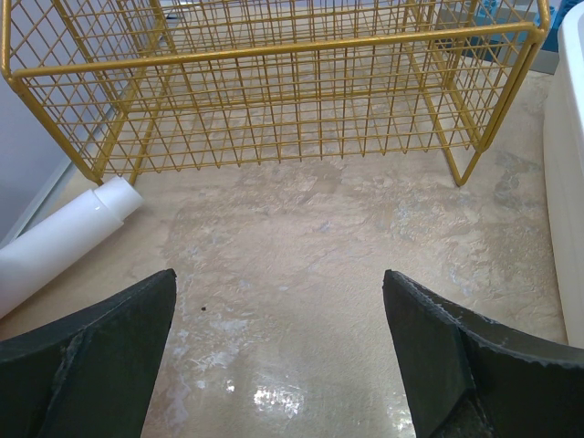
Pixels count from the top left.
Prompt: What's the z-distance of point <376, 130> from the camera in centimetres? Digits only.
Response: 29.7

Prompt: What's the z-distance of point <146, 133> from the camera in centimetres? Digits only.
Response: 31.6

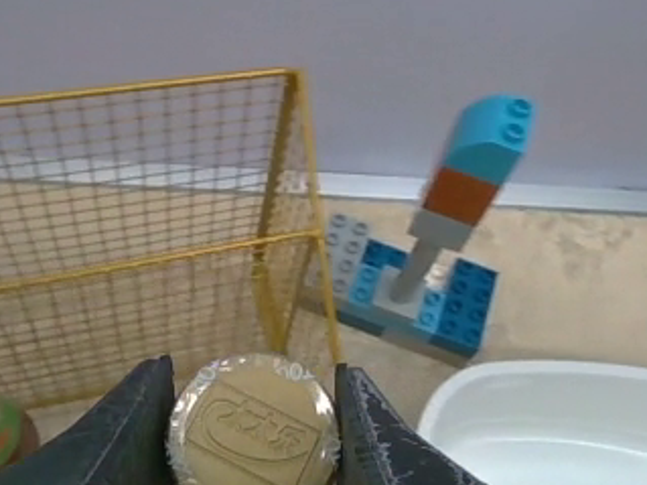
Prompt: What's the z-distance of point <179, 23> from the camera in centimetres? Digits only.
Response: 50.8

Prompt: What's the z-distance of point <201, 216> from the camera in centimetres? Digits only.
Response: 59.9

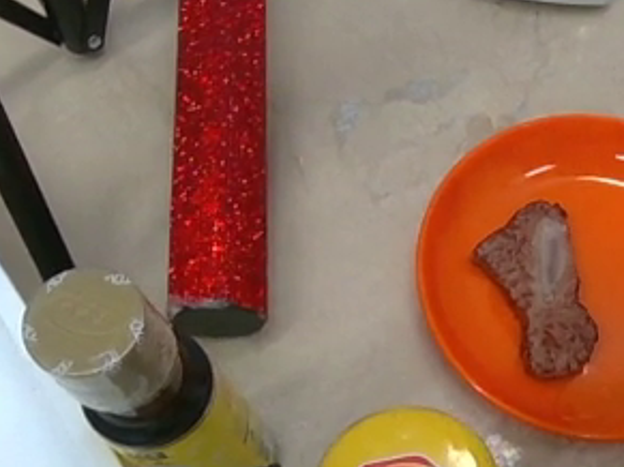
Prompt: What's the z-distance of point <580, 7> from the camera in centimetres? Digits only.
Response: 42.5

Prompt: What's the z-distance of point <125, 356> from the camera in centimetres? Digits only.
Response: 19.9

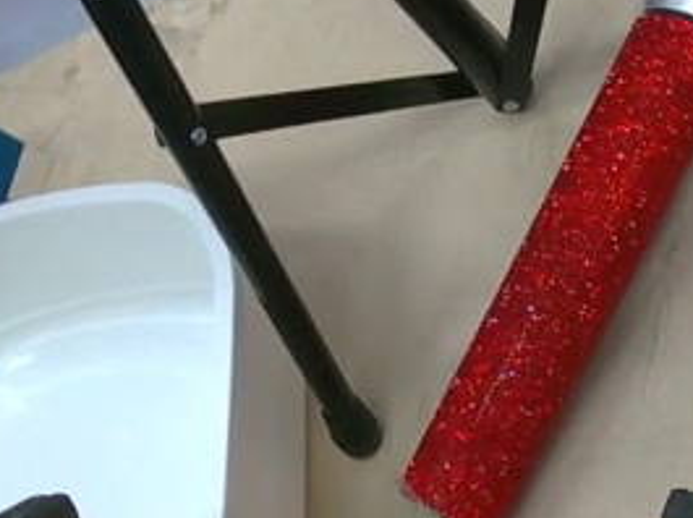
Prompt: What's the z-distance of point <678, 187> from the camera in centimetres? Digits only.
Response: 35.0

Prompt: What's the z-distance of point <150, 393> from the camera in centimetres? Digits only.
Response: 47.1

